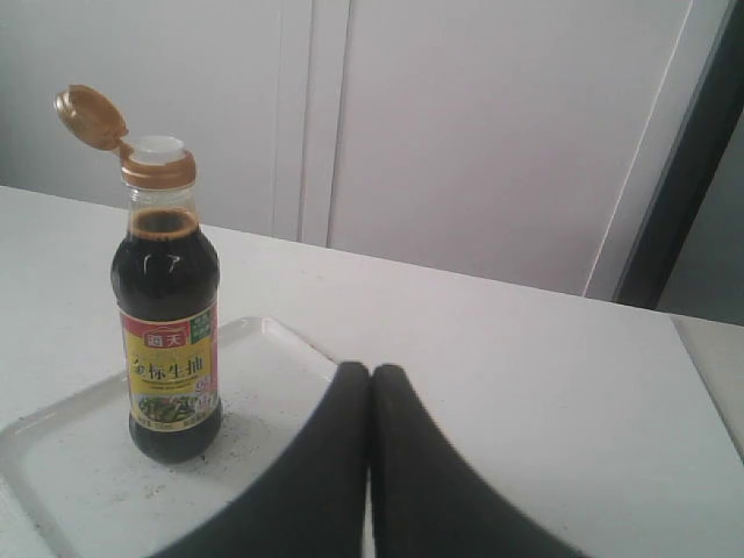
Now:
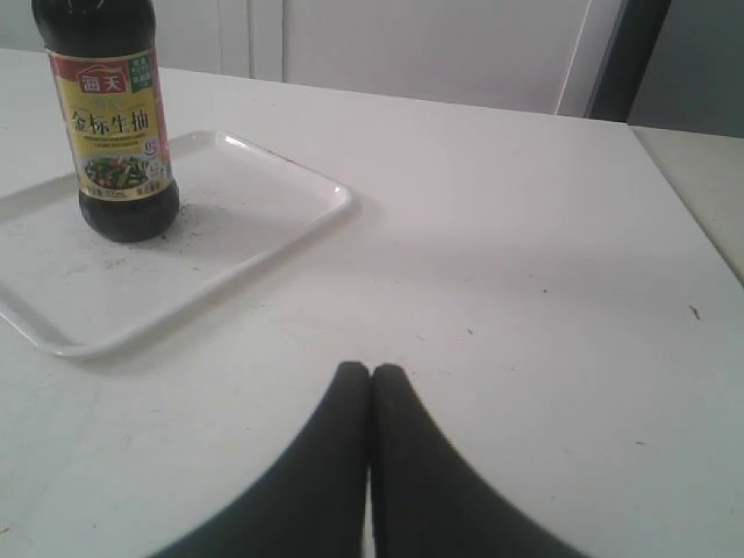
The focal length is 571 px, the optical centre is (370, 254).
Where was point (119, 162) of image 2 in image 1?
[170, 400]
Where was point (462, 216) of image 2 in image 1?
[497, 436]
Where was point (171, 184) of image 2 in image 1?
[216, 407]
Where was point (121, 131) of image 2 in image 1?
[176, 377]
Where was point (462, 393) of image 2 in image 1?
out of view
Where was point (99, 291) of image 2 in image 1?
[137, 528]
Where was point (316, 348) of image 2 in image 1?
out of view
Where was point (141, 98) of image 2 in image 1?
[198, 347]
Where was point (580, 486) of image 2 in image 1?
out of view
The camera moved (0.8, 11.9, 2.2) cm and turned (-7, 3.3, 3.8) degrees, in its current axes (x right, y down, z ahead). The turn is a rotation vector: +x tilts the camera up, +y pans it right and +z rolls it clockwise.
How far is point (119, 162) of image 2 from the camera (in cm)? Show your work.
Match in image 1: (170, 400)
Lens distortion: small
Without the rotation = (170, 400) rotated by (7, -3.3, -3.8) degrees = (146, 344)
Disparity in y = 344 - 162 = 182 px
Pixels from centre = 344 - 254 = 90 px
Depth = (focal length * move down - pixels from centre * move ahead) / disparity = (571 * 11.9 - 90 * 2.2) / 182 = (6794.9 - 198) / 182 = 6596.9 / 182 = 36.2 cm
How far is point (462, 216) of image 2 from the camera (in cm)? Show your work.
Match in image 1: (497, 436)
Lens distortion: small
Without the rotation = (497, 436) rotated by (7, -3.3, -3.8) degrees = (469, 353)
Disparity in y = 353 - 216 = 137 px
Pixels from centre = 353 - 254 = 99 px
Depth = (focal length * move down - pixels from centre * move ahead) / disparity = (571 * 11.9 - 99 * 2.2) / 137 = (6794.9 - 217.8) / 137 = 6577.1 / 137 = 48.0 cm
